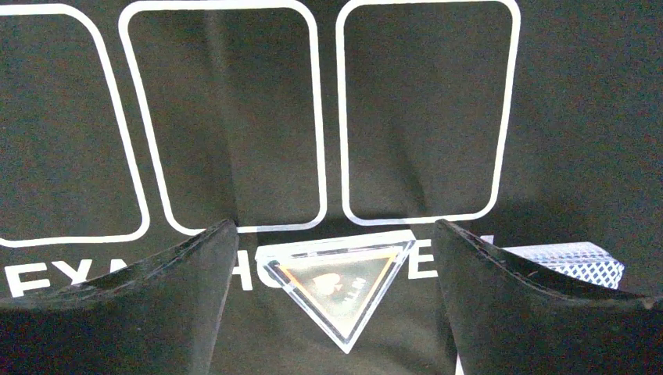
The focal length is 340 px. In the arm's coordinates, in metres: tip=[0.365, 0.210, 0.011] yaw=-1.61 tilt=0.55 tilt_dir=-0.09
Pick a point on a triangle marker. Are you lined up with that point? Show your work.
Triangle marker: at (335, 273)
Where the gripper would land: (332, 222)
Error right in the picture: about 0.000 m
Error up in the picture: about -0.021 m
Picture right, in the arm's axes = (cos(yaw), sin(yaw)) = (cos(-1.61), sin(-1.61)) = (-0.039, -0.999)
Picture up, in the arm's axes = (-sin(yaw), cos(yaw)) = (0.999, -0.039)
Move = error right * picture right + error up * picture up = 0.000 * (-0.039, -0.999) + (-0.021) * (0.999, -0.039) = (-0.021, 0.001) m
Goal = tip + move = (0.365, 0.210) + (-0.021, 0.001) = (0.344, 0.211) m
Length of the move = sqrt((-0.021)^2 + 0.001^2) = 0.021 m
Lined up (within 0.02 m)? 0.021 >= 0.02, so no
